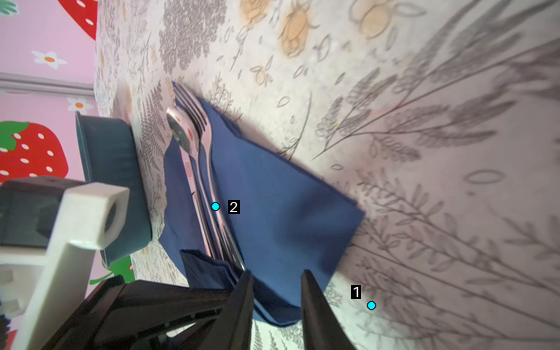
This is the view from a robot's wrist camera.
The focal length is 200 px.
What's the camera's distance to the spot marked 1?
3.5 inches
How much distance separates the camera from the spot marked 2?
6.3 inches
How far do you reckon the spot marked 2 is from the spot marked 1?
4.7 inches
